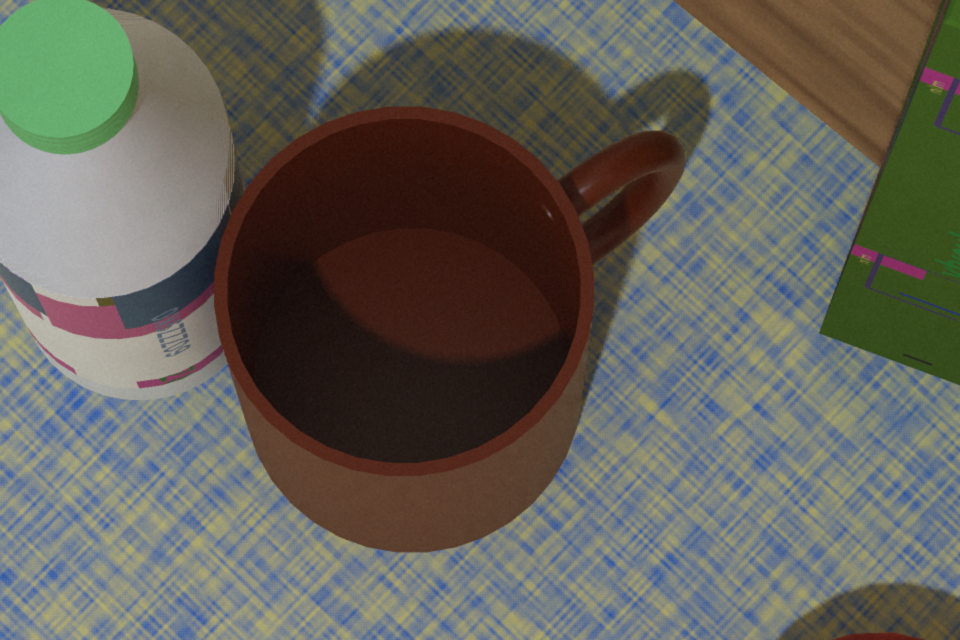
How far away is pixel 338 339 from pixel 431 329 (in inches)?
0.92

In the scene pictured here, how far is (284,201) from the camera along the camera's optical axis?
0.870 meters

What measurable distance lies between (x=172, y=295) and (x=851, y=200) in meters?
0.195

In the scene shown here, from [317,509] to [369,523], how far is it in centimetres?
1.8

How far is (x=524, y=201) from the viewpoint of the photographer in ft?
2.867

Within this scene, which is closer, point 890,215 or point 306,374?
point 890,215

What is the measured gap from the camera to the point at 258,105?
95.5 centimetres

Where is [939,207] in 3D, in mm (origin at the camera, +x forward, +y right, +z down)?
(798, 98, -24)

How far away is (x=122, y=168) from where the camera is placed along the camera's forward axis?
78.6 cm

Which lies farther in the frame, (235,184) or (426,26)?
(426,26)

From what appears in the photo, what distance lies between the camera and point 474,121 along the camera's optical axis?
0.845 m

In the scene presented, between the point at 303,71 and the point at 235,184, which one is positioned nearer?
the point at 235,184

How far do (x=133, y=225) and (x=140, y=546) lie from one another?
15.1 centimetres

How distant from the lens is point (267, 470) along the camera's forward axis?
0.925 m

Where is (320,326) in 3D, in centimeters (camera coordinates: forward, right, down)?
(93.8, -4.0, 0.2)

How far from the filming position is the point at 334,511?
35.16 inches

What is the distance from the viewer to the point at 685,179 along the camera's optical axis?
0.950 metres
